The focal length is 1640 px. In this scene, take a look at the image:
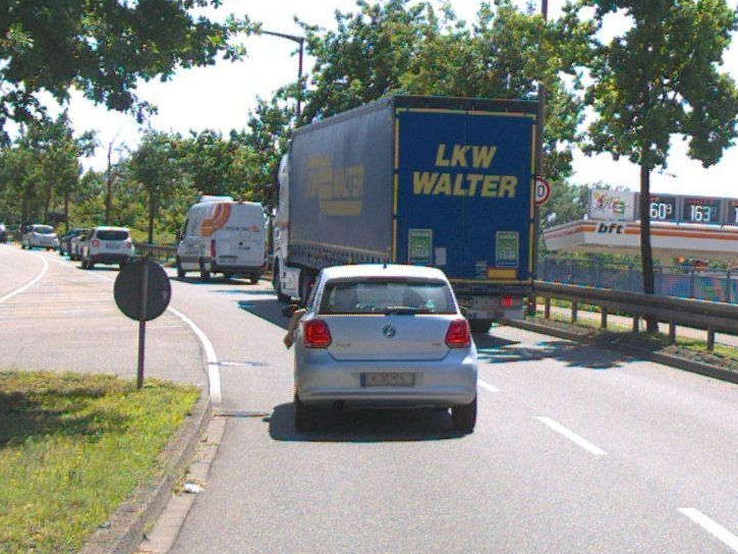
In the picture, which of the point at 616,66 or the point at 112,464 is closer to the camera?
the point at 112,464

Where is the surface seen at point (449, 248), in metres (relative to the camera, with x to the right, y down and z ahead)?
(1.39, -0.45, 28.18)

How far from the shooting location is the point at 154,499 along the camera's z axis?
9.54 metres

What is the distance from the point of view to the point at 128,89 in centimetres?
1685

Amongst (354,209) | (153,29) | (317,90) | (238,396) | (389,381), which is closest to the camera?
(389,381)

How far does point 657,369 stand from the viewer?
74.6ft

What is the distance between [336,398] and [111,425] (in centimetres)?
189

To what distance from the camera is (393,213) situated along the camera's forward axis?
91.5 feet

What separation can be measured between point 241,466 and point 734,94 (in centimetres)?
1771

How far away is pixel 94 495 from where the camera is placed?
30.7 feet

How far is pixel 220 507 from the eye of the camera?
10.3 metres

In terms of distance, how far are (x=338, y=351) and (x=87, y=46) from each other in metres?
3.33

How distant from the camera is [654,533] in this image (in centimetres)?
940

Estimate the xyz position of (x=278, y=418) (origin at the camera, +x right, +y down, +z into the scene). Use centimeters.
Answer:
(-88, 131, 1613)

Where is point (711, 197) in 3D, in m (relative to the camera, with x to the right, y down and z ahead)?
(12.72, -2.82, 60.49)

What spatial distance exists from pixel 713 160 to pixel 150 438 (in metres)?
16.9

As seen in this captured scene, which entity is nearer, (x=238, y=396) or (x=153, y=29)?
(x=153, y=29)

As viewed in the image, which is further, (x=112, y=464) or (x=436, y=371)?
(x=436, y=371)

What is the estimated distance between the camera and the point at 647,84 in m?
28.4

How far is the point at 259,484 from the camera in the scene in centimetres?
1140

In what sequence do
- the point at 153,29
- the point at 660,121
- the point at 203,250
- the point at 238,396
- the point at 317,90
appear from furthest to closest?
1. the point at 203,250
2. the point at 317,90
3. the point at 660,121
4. the point at 238,396
5. the point at 153,29

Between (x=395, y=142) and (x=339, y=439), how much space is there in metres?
13.7

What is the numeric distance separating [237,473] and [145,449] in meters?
0.69
